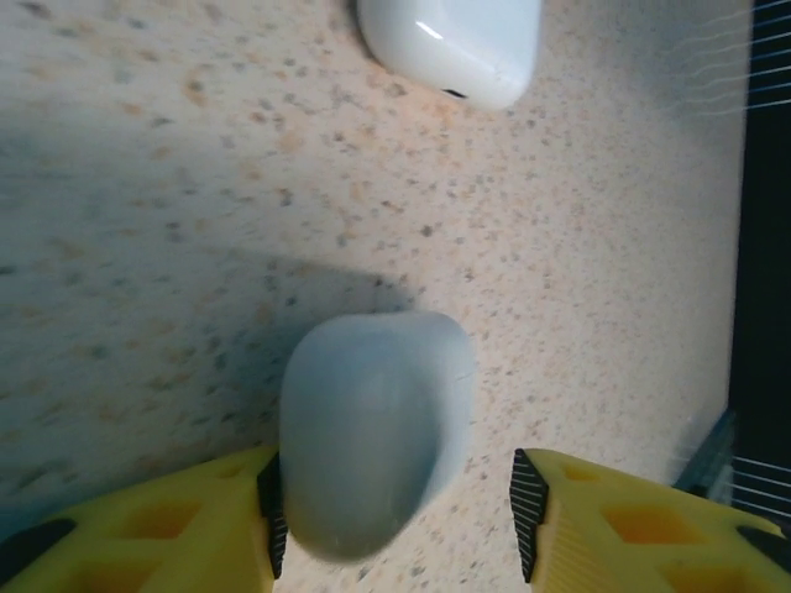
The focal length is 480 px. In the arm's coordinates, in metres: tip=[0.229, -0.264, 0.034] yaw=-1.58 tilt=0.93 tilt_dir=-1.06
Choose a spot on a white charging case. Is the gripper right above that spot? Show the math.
White charging case: pixel (467, 48)
Going straight down, the gripper lands at: (402, 472)
Offset right in the image ≈ 0.026 m
Offset up in the image ≈ 0.089 m
Image right, in the arm's axes = (cos(yaw), sin(yaw)) = (cos(-1.58), sin(-1.58)) = (-0.009, -1.000)
Image up, in the arm's axes = (-sin(yaw), cos(yaw)) = (1.000, -0.009)
Move = offset right × image right + offset up × image up = 0.026 × (-0.009, -1.000) + 0.089 × (1.000, -0.009) = (0.089, -0.027) m
Goal = tip + move = (0.229, -0.264) + (0.089, -0.027) = (0.318, -0.291) m
Length of the move = √(0.089² + (-0.027)²) = 0.093 m
Lined up (within 0.02 m)? 0.093 ≥ 0.02, so no
